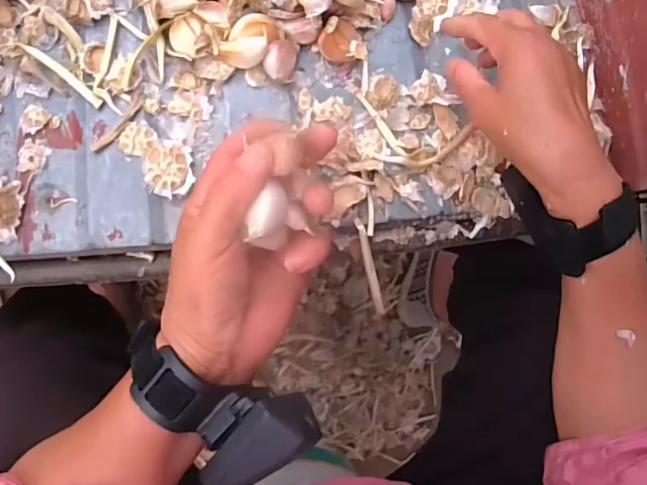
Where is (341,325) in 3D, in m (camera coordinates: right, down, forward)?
(0.025, 0.113, 0.720)

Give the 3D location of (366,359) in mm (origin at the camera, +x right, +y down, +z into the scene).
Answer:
(62, 168, 750)

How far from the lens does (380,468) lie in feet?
2.551

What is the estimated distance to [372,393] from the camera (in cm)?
76.3

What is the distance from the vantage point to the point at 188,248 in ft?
0.766

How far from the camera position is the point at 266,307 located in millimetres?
256

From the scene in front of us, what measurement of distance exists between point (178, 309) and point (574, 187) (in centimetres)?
20.7

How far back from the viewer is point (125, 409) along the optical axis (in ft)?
0.813

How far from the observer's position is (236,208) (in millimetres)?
229

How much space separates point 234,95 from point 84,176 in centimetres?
11.1

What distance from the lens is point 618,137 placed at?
0.361 m

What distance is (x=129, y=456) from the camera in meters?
0.240

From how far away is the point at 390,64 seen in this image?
1.150ft

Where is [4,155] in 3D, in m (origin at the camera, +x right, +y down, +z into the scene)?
(-0.211, -0.053, 0.304)
